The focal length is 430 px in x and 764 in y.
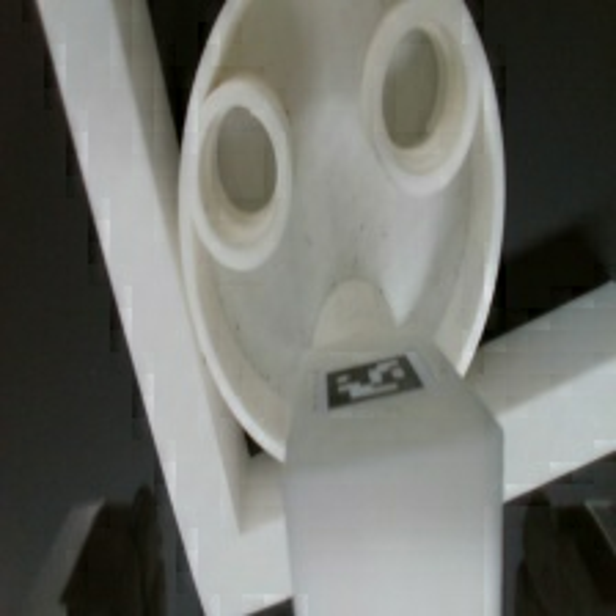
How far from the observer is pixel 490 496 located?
0.236 feet

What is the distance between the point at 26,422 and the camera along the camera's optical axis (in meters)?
0.18

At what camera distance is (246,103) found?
0.13 m

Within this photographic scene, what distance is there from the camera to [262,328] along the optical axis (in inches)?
6.52

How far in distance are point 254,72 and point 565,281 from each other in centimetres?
12.7

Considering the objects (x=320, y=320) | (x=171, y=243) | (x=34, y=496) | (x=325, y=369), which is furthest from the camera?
(x=34, y=496)

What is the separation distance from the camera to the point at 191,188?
0.433 ft

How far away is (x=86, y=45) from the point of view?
0.13 m

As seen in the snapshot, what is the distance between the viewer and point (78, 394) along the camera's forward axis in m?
0.18

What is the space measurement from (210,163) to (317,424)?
77mm

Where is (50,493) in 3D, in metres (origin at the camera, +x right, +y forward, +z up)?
(-0.113, 0.188, -0.046)

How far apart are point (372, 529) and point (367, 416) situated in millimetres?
12

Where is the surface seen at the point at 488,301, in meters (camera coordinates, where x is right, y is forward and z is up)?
(0.057, 0.141, 0.000)

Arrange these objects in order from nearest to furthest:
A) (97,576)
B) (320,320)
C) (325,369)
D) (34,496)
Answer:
(97,576) < (325,369) < (320,320) < (34,496)

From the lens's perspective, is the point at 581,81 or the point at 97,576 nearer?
the point at 97,576

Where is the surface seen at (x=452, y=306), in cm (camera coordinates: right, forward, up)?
(5.0, 15.6, -0.1)

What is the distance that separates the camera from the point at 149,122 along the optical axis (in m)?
0.14

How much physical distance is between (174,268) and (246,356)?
1.45 inches

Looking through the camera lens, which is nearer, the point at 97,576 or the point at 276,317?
the point at 97,576

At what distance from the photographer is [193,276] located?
0.14 m

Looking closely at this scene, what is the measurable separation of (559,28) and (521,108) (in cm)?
1.9

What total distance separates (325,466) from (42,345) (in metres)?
0.15

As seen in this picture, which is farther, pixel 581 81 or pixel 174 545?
pixel 174 545
